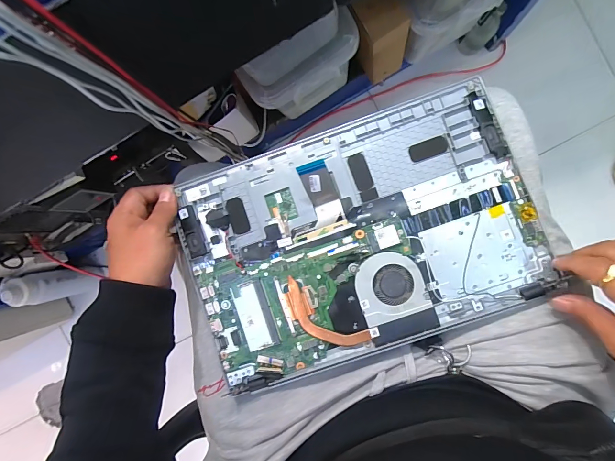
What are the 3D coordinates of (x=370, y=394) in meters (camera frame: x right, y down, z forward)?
(0.066, 0.170, 0.325)

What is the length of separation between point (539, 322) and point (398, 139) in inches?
9.37

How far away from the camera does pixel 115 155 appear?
78.8cm

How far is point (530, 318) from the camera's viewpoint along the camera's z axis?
0.316m

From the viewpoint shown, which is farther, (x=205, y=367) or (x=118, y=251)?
(x=205, y=367)

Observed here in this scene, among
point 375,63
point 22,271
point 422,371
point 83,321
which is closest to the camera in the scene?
point 83,321

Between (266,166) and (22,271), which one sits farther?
(22,271)

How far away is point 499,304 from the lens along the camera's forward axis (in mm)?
316

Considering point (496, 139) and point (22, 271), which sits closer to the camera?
point (496, 139)

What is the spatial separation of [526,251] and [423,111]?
18.0 centimetres

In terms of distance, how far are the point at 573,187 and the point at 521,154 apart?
739 millimetres

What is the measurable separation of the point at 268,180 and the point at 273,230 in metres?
0.056

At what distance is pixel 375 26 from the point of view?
63.0 cm

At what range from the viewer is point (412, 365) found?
1.102 ft

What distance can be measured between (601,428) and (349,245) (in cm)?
29.0

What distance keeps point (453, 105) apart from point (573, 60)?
3.106ft

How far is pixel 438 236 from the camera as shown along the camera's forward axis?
1.091 feet

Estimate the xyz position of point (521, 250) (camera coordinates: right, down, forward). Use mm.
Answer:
(219, 20, 318)

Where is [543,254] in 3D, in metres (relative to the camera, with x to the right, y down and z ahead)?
(0.240, 0.025, 0.314)

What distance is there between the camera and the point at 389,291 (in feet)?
1.082

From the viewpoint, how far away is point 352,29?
61.2cm

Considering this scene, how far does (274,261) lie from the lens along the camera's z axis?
13.70 inches

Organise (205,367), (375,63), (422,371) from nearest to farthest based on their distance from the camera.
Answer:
(422,371), (205,367), (375,63)
